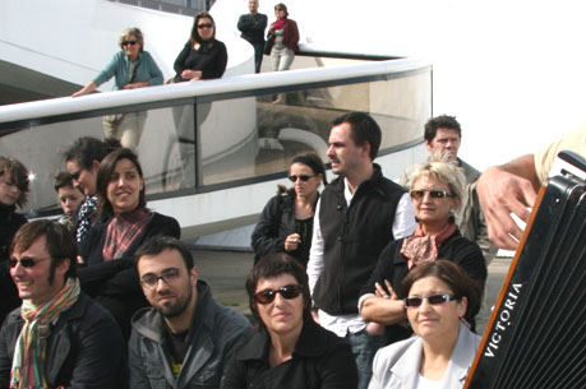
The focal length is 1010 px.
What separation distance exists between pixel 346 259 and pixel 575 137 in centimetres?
310

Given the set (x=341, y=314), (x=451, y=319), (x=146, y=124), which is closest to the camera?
(x=451, y=319)

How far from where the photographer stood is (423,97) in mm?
16884

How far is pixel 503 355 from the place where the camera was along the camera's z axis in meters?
2.00

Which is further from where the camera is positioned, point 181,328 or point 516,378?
point 181,328

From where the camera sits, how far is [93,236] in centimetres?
566

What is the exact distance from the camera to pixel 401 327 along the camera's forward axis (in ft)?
16.5

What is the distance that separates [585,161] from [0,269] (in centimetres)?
419

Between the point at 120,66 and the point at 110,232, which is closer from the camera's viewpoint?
the point at 110,232

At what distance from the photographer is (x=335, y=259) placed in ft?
17.5

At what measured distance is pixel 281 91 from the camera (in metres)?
12.2

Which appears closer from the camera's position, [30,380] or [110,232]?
[30,380]

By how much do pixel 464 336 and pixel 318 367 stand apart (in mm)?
584

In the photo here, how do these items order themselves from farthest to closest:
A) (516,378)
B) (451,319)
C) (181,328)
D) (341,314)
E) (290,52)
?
(290,52), (341,314), (181,328), (451,319), (516,378)

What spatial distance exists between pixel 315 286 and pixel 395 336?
603 millimetres

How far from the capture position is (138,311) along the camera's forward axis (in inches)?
186

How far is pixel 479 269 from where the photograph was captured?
469 cm

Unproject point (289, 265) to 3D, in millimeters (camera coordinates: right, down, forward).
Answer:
(-14, 287, 4032)

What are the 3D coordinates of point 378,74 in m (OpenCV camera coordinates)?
(1.23, -1.71, 14.50)

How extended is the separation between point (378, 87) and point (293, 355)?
1095 cm

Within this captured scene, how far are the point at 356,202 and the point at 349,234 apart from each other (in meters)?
0.18

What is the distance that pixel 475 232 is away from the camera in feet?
21.5

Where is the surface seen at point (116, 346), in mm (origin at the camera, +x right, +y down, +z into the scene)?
(-758, 657, 4368)
